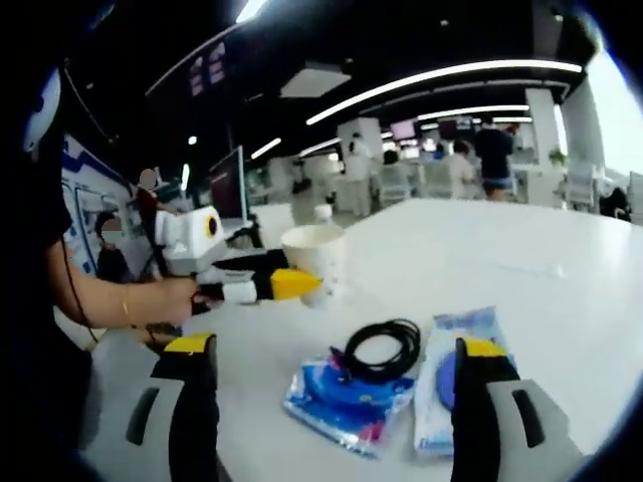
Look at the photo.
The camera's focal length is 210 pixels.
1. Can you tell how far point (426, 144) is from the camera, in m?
3.270 meters.
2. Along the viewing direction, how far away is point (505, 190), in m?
1.886 meters.
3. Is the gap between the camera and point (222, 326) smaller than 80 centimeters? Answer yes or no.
Yes.
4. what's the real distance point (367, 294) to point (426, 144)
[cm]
381.0 centimeters.
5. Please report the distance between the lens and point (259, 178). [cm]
543.4 centimeters.
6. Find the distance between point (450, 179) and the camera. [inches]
83.3 inches.
